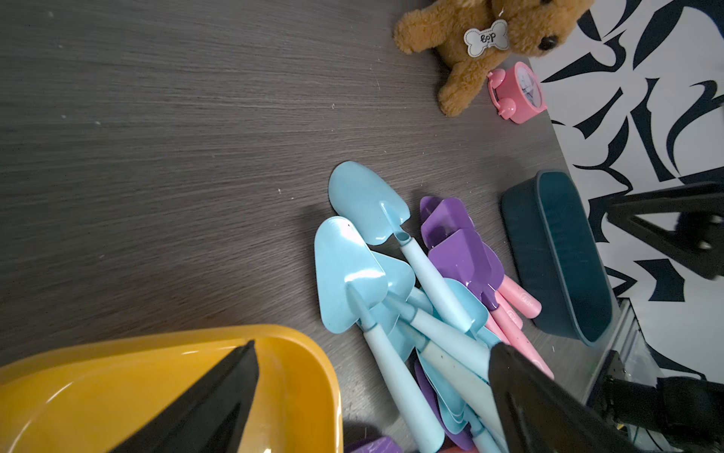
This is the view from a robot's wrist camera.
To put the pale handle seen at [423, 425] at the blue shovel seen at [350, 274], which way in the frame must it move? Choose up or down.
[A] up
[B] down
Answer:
A
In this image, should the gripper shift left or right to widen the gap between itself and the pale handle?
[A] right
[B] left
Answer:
B
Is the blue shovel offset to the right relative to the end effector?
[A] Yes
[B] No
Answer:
B
